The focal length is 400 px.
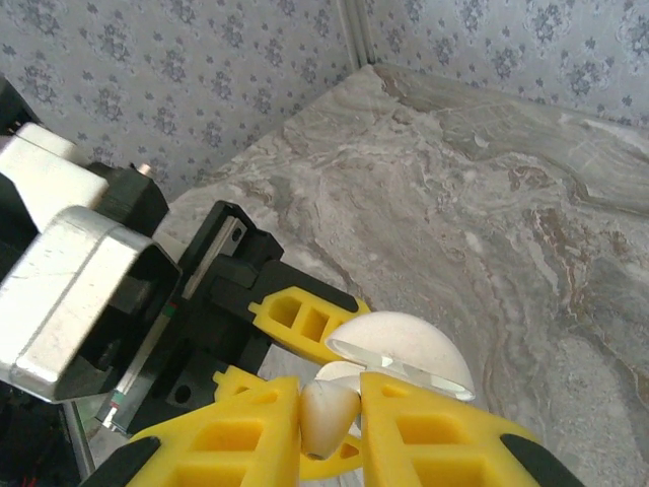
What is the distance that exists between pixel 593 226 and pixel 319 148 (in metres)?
0.39

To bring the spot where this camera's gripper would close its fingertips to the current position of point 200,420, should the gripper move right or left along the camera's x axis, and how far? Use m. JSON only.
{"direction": "left", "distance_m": 0.023}

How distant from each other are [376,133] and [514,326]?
369 millimetres

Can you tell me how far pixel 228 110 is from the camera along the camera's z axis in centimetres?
69.8

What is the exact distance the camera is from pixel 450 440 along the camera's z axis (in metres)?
0.07

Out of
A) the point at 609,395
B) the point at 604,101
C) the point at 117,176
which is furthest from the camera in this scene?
the point at 604,101

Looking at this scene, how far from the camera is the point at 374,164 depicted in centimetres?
57.4

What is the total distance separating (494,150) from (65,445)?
0.61 m

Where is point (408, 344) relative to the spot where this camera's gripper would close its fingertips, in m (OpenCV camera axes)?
(0.021, -0.008, 0.015)

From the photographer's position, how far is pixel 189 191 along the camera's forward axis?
66.2 cm

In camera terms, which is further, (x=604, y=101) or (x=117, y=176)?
(x=604, y=101)

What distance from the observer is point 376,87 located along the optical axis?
71.0 cm

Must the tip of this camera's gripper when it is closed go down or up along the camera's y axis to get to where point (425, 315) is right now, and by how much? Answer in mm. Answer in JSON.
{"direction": "down", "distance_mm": 37}

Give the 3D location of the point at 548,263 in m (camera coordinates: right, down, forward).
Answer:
(0.225, 0.021, 0.400)

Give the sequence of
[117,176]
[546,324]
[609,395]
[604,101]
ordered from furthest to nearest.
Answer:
[604,101] > [546,324] > [609,395] > [117,176]

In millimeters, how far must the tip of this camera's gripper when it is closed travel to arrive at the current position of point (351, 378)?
16

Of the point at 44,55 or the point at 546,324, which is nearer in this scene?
the point at 546,324

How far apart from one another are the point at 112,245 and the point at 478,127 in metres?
0.57

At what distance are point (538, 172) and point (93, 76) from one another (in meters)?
0.61

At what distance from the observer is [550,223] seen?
1.406 feet

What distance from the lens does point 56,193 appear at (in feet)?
0.32

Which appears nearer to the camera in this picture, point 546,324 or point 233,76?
point 546,324

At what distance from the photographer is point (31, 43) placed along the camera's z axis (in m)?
0.49

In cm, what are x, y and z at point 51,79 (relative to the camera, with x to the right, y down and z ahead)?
(-36.8, -21.8, 52.4)

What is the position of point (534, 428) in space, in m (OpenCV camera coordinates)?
(0.166, 0.148, 0.312)

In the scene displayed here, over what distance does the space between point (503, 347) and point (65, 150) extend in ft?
1.19

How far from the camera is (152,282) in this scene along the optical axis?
0.379ft
